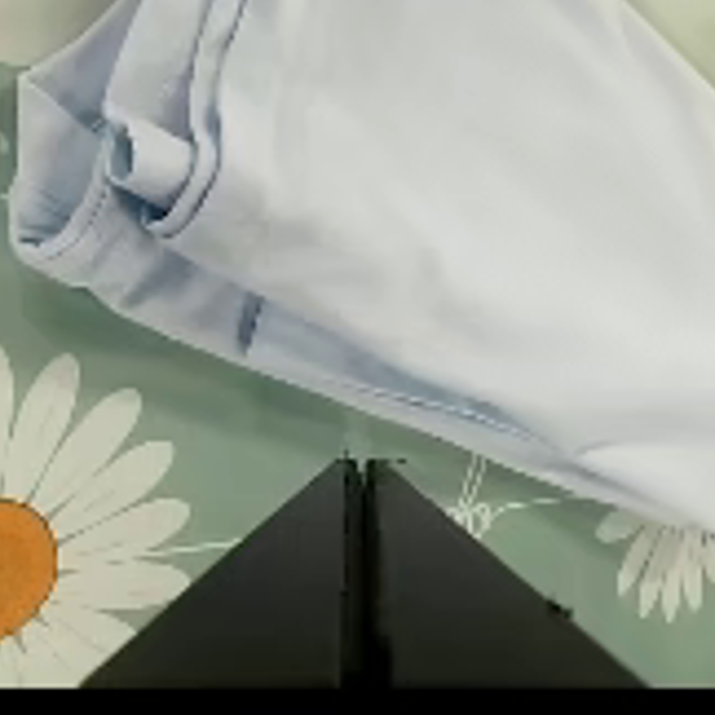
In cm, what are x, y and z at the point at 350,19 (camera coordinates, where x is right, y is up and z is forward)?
(-0.2, 11.0, 34.3)

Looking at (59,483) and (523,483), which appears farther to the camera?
(523,483)

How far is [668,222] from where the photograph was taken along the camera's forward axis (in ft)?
1.494

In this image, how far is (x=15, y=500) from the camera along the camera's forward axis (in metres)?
0.282

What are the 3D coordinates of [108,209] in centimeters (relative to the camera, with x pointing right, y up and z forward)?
(-6.9, 4.1, 29.4)

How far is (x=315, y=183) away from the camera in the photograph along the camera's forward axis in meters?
0.330

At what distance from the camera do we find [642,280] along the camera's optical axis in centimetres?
44.1

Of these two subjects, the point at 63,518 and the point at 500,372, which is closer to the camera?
the point at 63,518

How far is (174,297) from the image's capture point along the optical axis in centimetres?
30.9

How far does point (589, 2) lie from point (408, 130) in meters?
0.113

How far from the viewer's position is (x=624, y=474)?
1.363ft

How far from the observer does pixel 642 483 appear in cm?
42.3

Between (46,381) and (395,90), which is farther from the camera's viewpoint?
(395,90)

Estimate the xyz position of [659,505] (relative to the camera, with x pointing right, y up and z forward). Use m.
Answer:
(0.124, -0.061, 0.433)

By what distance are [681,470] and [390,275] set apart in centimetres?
17.3

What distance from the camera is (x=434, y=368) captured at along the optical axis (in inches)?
14.19

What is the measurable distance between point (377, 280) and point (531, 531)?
13.3 cm

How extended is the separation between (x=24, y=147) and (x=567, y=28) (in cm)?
22.7

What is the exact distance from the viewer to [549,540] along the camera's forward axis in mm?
421

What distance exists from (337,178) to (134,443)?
10.5 centimetres

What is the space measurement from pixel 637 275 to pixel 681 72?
0.097 metres
